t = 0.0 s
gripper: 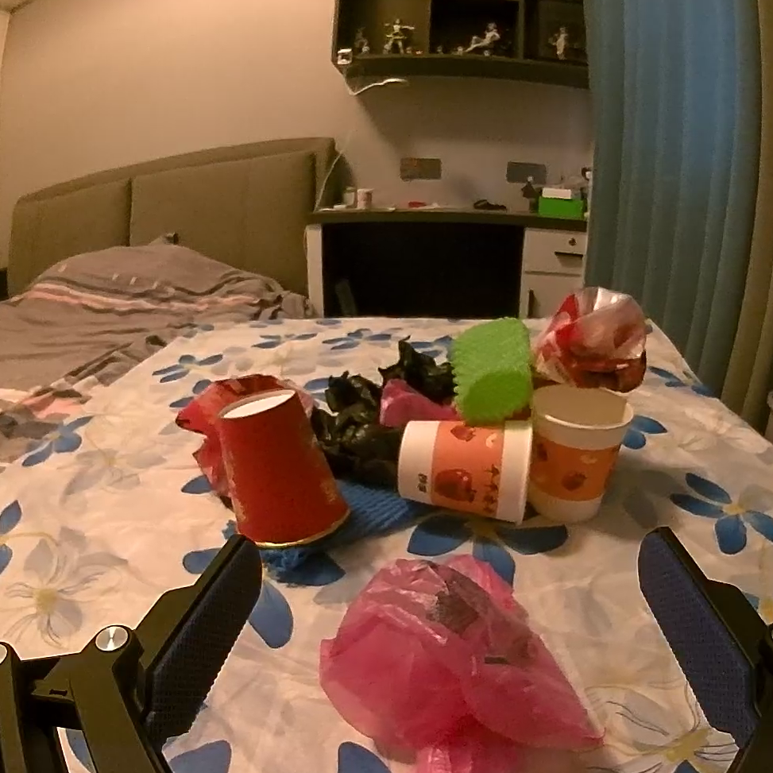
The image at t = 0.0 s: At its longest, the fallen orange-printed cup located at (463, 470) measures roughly 81 mm.
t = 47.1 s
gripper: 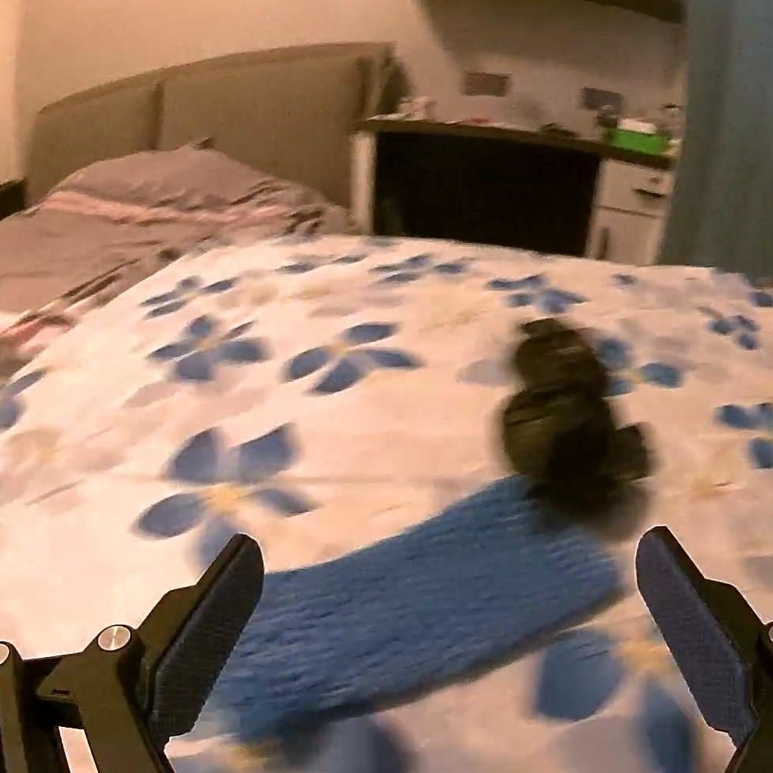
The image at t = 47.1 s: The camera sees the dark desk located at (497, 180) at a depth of 1413 mm.
